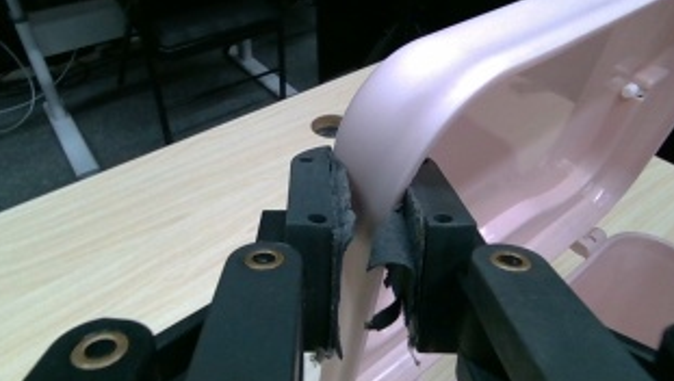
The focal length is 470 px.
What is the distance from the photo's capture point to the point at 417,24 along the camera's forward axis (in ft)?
4.749

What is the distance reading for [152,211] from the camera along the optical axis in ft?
1.478

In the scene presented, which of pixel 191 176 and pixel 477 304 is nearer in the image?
pixel 477 304

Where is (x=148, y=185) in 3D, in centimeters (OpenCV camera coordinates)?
(-19.5, -0.6, 47.6)

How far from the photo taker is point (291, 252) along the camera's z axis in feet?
0.239

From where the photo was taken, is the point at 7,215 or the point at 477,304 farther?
the point at 7,215

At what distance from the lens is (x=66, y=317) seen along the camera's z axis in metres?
0.362

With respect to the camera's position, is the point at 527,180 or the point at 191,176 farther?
the point at 191,176

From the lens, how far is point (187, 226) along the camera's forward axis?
43.6 centimetres

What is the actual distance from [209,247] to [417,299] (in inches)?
14.26

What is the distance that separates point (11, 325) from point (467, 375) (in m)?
0.395

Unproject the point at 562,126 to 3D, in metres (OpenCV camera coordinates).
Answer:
(0.102, -0.029, 0.216)

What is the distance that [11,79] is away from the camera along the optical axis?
1.726 meters

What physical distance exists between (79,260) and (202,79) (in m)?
1.560

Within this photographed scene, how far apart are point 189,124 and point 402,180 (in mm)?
1620

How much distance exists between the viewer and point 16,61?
5.469ft

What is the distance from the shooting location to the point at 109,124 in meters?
1.593
